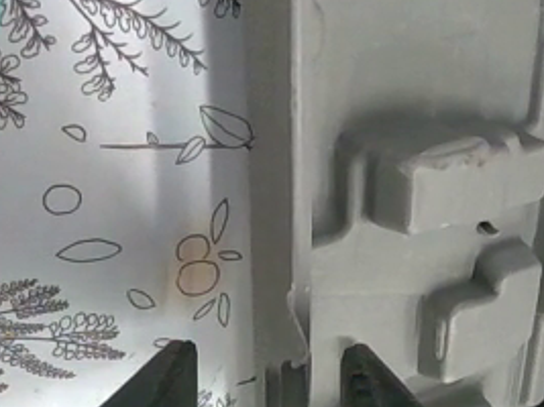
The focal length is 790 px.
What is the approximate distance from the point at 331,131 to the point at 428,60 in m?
0.03

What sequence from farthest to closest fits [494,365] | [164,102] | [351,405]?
[494,365] > [164,102] > [351,405]

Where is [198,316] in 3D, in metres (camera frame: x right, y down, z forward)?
(-0.014, 0.023, 0.157)

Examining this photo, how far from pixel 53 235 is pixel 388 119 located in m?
0.07

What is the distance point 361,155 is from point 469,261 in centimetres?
4.1

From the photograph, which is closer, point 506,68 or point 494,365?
point 506,68

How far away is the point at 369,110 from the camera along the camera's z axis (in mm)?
154

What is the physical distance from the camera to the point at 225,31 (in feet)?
0.45

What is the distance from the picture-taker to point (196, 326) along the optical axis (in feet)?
0.52

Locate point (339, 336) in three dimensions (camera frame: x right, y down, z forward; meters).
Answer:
(0.014, 0.028, 0.166)

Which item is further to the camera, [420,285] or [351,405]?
[420,285]

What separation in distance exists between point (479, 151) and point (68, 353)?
0.281ft

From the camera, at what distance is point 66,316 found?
5.62 inches

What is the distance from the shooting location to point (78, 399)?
15.0 centimetres

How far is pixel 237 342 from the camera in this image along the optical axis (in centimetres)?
16.4

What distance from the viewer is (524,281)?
0.17m

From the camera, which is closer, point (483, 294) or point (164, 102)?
point (164, 102)

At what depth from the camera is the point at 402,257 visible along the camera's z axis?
16.3cm

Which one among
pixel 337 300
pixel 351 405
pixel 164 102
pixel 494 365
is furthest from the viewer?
pixel 494 365

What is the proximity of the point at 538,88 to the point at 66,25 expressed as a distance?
0.329 feet

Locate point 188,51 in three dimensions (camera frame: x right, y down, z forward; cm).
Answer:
(-1.4, -2.5, 13.6)

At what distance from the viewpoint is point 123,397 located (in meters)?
0.11

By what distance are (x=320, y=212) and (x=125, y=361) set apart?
0.156ft
